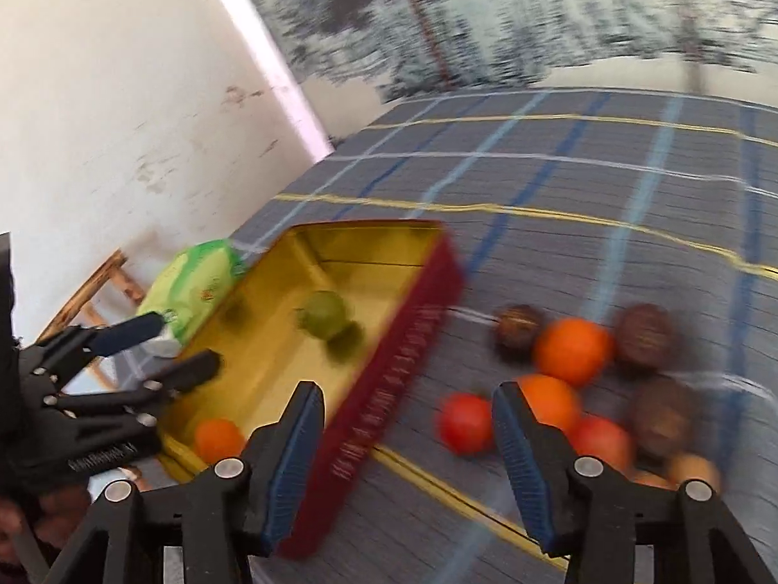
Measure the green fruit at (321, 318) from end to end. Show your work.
True span: about 3.6 cm
Edge pixels: (309, 334), (340, 296)
Span in pixels = sqrt((340 - 309)^2 + (334 - 296)^2) = 49 px
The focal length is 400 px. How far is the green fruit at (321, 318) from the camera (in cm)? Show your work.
Distance = focal length * true span / span in pixels = 400 * 3.6 / 49 = 29.4 cm
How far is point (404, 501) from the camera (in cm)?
19.0
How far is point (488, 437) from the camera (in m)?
0.185
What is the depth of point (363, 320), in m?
0.307
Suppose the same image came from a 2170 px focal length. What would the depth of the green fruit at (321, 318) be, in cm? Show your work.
Distance = focal length * true span / span in pixels = 2170 * 3.6 / 49 = 159.4 cm
